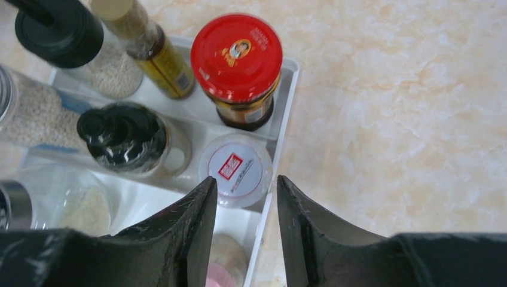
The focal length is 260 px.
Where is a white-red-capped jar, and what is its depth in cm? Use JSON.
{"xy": [237, 57], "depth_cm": 18.1}
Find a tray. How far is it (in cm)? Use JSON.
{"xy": [141, 197], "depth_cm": 30.5}
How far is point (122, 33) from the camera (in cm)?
18.6
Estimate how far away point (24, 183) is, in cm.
21.4
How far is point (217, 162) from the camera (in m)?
0.211
